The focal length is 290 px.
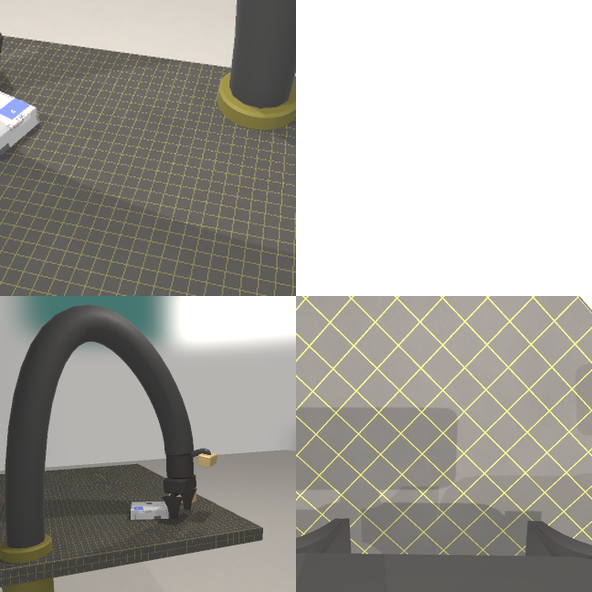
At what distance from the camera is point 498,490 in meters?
0.14

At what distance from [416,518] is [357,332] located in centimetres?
8.6

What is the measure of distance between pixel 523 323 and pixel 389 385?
0.206 ft

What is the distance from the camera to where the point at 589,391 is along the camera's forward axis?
130 millimetres

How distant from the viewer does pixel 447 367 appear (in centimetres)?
12.5

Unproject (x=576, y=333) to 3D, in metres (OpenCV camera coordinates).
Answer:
(0.056, -0.047, 0.125)

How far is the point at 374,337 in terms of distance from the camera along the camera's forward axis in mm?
122

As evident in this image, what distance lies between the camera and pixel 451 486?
134 millimetres

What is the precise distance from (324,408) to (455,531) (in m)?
0.08

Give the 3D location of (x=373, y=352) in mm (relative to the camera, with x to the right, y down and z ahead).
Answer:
(-30, -39, 123)

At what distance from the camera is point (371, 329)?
0.398 ft

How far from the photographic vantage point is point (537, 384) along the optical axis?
5.04 inches

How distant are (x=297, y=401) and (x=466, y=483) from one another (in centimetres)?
8.4

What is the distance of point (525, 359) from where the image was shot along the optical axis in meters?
0.13

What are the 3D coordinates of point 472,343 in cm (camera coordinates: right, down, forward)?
(1.2, -4.3, 12.4)

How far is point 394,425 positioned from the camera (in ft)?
0.42

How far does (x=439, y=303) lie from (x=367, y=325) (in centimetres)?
3.1
